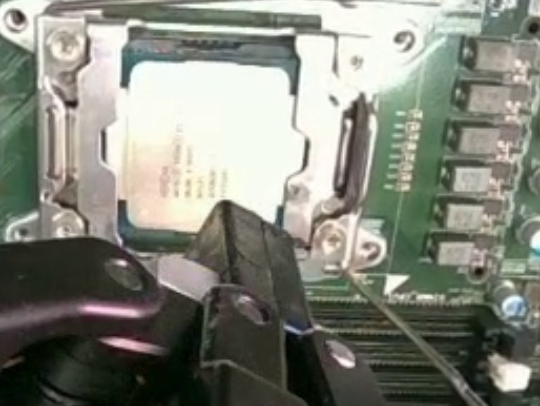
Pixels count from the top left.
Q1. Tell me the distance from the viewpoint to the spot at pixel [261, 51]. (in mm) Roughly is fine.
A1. From where the picture was taken, the spot at pixel [261, 51] is about 209 millimeters away.

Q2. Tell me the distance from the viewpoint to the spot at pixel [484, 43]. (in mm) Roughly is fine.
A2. From where the picture was taken, the spot at pixel [484, 43] is about 213 millimeters away.

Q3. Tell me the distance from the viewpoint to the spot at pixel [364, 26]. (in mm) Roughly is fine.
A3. From where the picture was taken, the spot at pixel [364, 26] is about 213 millimeters away.

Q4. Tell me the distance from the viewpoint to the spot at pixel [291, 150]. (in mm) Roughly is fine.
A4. From where the picture was taken, the spot at pixel [291, 150] is about 215 millimeters away.

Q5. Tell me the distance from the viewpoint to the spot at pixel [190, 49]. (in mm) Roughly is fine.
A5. From where the picture was taken, the spot at pixel [190, 49] is about 206 millimeters away.

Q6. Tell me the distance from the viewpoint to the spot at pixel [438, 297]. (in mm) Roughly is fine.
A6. From where the picture was taken, the spot at pixel [438, 297] is about 244 millimeters away.

